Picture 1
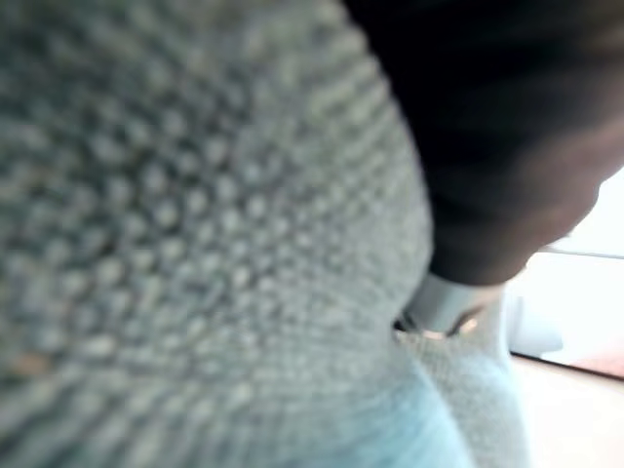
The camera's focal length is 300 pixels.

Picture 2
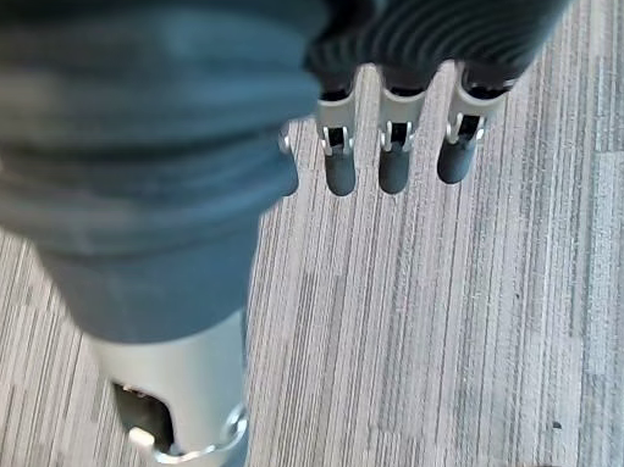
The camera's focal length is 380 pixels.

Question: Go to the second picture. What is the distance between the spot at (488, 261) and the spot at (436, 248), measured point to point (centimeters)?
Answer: around 7.6cm

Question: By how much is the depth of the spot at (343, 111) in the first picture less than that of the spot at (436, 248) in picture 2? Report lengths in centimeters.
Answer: 53.6cm

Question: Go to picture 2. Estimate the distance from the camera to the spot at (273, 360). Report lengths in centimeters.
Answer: around 69.5cm

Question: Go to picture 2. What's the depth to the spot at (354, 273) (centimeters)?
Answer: around 64.5cm

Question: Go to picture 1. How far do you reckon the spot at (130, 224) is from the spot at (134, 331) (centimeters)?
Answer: around 1.8cm

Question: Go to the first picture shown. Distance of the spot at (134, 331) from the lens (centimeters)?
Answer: around 5.1cm

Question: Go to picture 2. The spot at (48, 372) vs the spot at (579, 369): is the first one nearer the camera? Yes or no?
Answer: no

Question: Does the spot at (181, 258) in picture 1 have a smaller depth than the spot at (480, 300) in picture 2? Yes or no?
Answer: yes

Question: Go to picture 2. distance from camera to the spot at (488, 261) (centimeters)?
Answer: around 56.6cm

